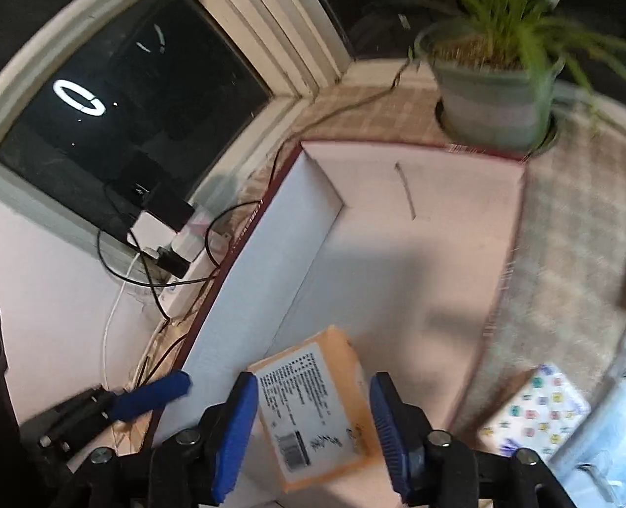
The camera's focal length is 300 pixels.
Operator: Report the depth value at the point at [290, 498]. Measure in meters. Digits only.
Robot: 0.200
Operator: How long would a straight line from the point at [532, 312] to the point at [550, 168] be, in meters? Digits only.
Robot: 0.168
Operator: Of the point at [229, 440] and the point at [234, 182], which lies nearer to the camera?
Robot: point at [229, 440]
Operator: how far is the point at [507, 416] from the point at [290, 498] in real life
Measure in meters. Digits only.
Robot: 0.192
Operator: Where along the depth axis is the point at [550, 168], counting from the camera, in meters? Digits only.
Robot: 0.242
